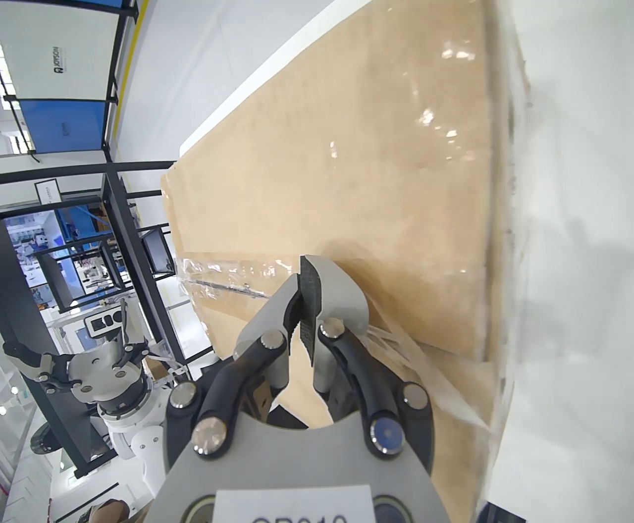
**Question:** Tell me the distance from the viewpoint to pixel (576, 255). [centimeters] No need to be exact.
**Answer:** 17 cm

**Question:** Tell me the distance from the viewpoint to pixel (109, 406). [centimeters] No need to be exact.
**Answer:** 29 cm

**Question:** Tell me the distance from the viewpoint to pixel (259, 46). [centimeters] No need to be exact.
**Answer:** 112 cm

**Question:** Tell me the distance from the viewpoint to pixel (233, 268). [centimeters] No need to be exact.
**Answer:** 21 cm

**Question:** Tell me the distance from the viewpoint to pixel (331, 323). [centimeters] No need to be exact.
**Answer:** 8 cm

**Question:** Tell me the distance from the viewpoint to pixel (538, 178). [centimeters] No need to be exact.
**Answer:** 17 cm

